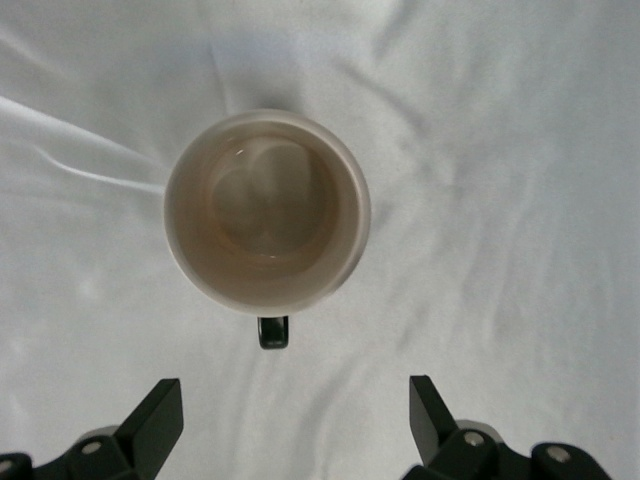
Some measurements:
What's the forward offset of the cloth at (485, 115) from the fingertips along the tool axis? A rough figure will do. around 4in
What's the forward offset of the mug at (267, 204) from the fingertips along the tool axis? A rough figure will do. around 4in
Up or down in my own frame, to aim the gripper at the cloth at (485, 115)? up
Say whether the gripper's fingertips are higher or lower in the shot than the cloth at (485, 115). lower
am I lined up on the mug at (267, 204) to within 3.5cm no
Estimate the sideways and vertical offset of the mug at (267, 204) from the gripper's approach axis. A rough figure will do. left 1in, up 3in
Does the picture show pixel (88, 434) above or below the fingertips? below
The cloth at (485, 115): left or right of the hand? right
